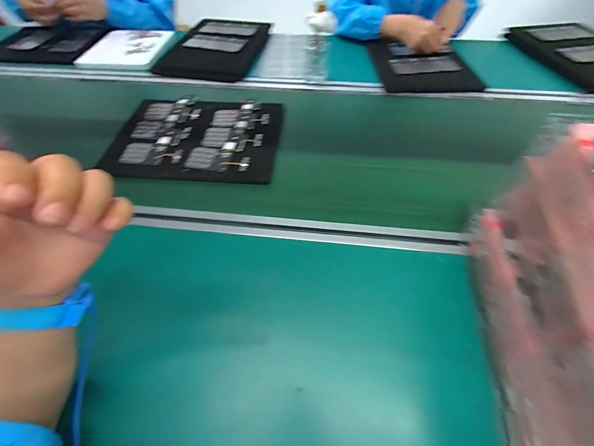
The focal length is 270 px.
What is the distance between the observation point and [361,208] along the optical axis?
0.50m

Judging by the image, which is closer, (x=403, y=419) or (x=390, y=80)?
(x=403, y=419)

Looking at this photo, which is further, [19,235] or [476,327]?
[476,327]

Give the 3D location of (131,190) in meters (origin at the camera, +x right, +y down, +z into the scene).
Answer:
(-0.312, -0.061, 0.512)

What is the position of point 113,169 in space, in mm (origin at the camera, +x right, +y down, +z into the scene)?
(-359, -105, 532)

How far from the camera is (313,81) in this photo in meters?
0.71

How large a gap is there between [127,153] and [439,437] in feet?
2.17

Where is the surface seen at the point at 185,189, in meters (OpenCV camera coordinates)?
(-0.208, -0.063, 0.509)

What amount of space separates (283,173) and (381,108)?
0.35 meters

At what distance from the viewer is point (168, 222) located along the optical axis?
0.46 metres

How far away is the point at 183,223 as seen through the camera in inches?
18.02

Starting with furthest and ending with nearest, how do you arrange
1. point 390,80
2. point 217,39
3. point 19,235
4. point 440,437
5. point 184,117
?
point 217,39 → point 390,80 → point 184,117 → point 440,437 → point 19,235

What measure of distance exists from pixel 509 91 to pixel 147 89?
0.96 m

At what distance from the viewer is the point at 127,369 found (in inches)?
13.39

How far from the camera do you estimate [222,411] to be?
328 mm

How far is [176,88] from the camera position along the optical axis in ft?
2.41

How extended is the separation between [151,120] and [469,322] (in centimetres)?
71.2

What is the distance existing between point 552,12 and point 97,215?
2281mm

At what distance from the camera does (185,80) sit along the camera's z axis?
2.397ft

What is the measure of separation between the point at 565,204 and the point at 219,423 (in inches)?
16.68

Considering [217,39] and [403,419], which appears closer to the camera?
[403,419]

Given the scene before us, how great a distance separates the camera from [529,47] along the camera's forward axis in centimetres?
84.8

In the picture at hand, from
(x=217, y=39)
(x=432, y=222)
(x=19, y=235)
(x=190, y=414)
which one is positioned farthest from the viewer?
(x=217, y=39)
